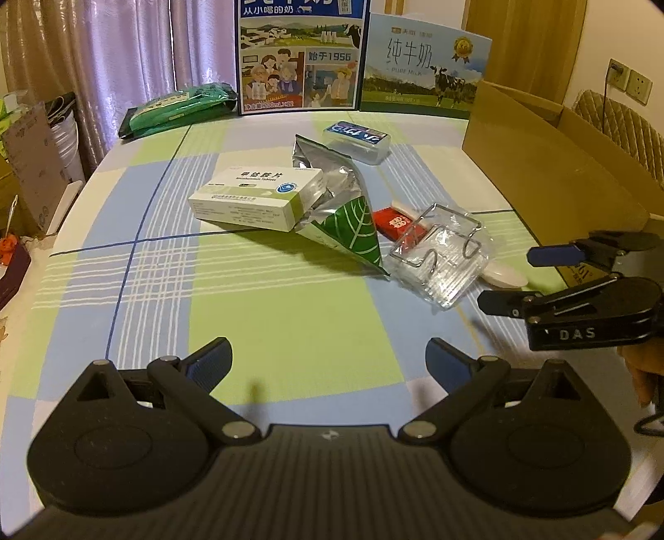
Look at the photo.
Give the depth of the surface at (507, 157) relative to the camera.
about 13.9 in
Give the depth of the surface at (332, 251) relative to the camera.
about 11.2 in
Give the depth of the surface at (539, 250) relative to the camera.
about 8.4 in
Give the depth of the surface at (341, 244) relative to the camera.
about 9.8 in
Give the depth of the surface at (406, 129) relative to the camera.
about 19.6 in
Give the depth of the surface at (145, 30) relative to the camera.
about 33.9 in
